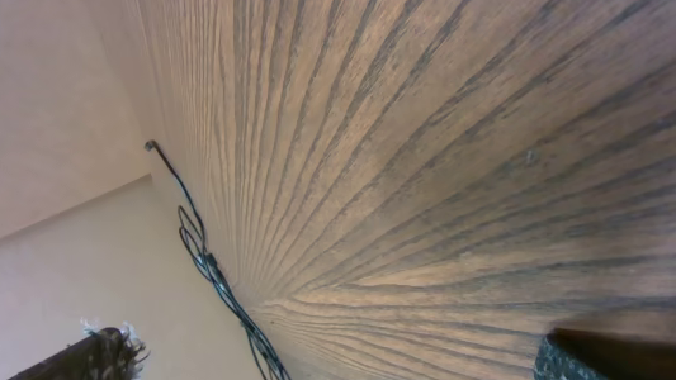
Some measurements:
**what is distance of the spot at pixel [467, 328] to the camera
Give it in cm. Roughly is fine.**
About 12 centimeters from the camera.

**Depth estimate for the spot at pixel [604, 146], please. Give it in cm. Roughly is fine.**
About 6 centimeters.

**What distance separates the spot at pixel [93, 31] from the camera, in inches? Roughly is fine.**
19 inches.

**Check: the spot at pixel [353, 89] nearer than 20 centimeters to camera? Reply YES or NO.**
YES

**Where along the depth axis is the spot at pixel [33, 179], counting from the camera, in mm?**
That's 691 millimeters.

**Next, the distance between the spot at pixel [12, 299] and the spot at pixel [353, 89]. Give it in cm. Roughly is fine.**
The distance is about 110 centimeters.

